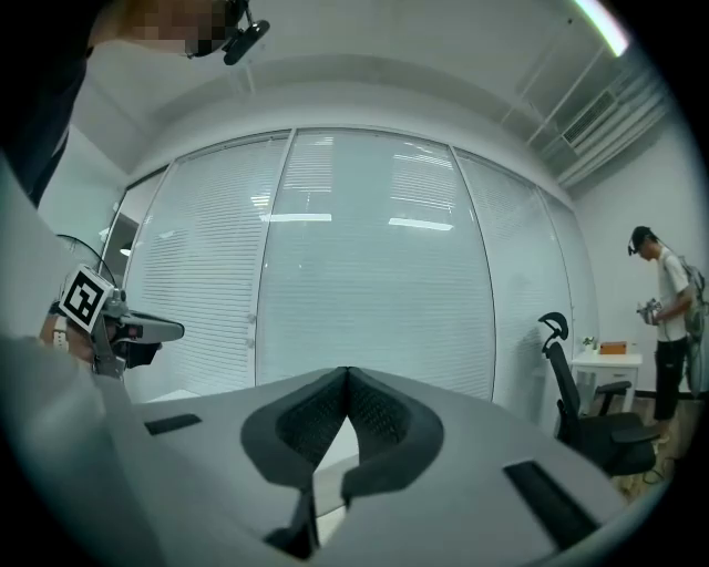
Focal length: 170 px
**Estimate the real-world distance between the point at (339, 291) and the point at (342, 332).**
approximately 16.1 centimeters

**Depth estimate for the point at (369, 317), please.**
approximately 64.9 centimeters

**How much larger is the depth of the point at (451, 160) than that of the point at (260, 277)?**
approximately 23.8 centimeters

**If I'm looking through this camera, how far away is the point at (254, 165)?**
approximately 77.9 centimeters

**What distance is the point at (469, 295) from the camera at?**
approximately 69.5 centimeters

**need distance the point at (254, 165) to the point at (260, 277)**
approximately 70.8 centimeters

